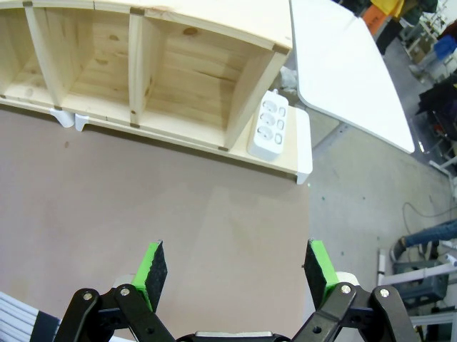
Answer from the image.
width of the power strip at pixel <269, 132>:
72 mm
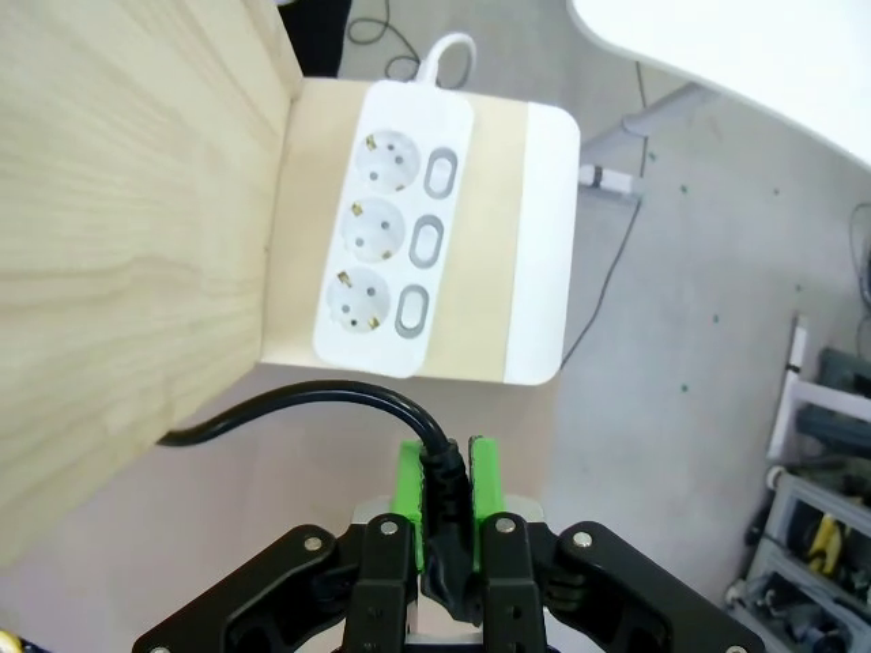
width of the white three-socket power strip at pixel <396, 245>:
69 mm
